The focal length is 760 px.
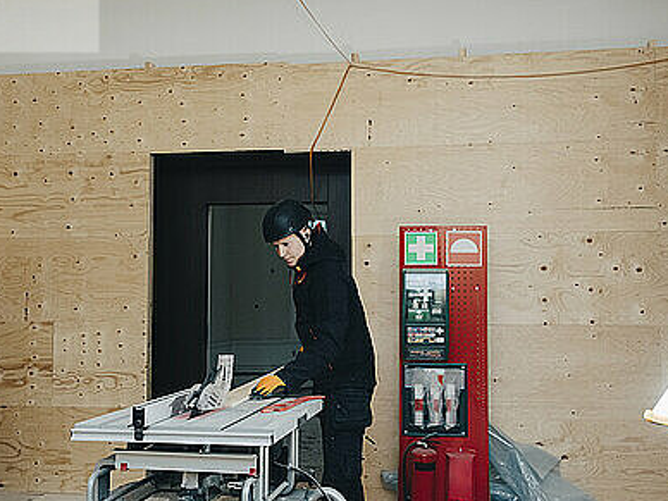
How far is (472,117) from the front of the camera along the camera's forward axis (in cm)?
428

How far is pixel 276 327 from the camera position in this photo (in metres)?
4.59

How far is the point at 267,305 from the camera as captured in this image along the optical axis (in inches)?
181

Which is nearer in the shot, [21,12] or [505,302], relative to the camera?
[505,302]

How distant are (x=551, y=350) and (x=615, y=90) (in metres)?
1.48

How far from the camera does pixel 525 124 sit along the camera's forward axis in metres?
4.24

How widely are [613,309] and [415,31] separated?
2.00m

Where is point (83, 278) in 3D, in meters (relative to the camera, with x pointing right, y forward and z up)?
(-1.50, 4.58, -0.17)

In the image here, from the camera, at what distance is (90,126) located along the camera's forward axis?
465cm

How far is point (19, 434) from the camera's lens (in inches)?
179

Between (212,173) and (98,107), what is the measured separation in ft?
2.56

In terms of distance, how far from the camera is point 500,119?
14.0ft

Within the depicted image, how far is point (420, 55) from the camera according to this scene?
4.55m

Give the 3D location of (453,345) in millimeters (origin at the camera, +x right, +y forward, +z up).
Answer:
(637, 3987, -504)

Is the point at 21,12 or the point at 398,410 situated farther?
the point at 21,12

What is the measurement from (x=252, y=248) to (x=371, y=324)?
2.96 feet

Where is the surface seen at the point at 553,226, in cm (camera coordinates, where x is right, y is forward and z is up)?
(122, 416, 13)

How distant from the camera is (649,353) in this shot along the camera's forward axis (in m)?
4.00

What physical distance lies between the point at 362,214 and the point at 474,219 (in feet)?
2.09

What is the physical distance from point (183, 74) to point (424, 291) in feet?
6.46
